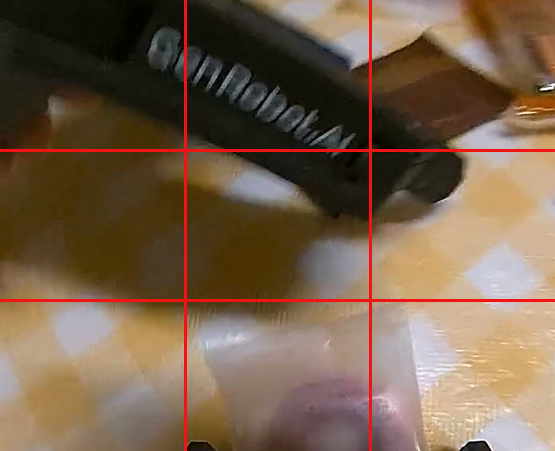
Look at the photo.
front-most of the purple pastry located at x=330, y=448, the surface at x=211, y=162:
the purple pastry located at x=330, y=448
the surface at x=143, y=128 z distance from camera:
19.9 centimeters
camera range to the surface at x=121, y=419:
13.4 centimeters
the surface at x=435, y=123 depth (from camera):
16.6 centimeters
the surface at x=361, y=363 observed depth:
12.9 centimeters
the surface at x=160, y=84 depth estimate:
7.0 centimeters
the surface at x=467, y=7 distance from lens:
20.3 centimeters
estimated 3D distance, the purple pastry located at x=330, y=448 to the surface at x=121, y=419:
6.3 centimeters
